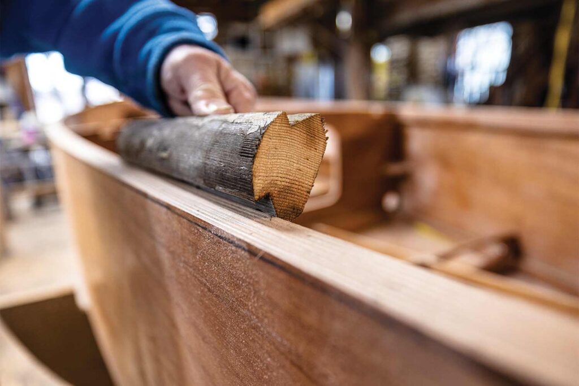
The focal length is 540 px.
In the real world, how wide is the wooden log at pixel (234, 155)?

around 2.7 inches

